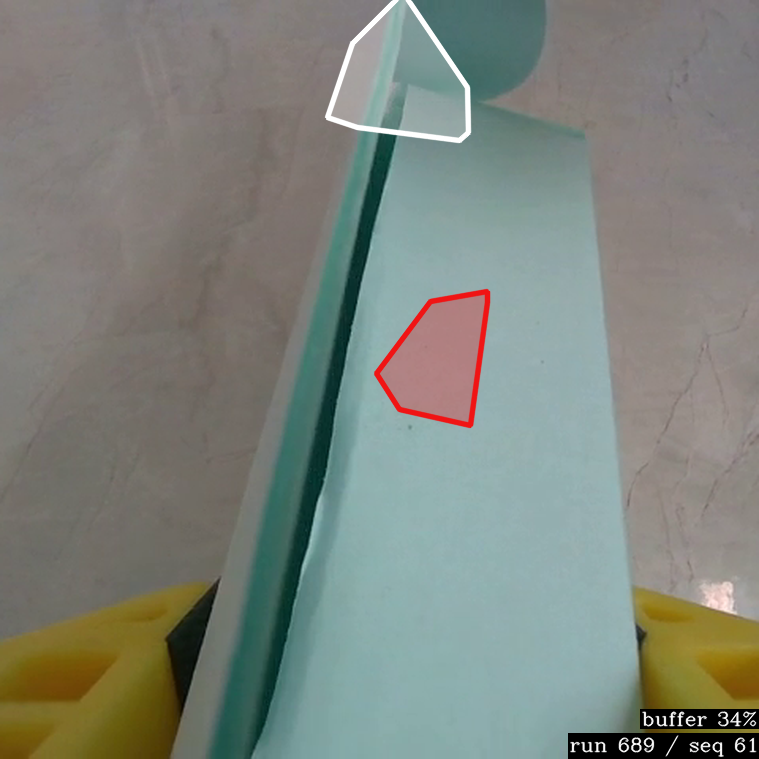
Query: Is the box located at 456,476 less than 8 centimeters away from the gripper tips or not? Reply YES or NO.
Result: YES
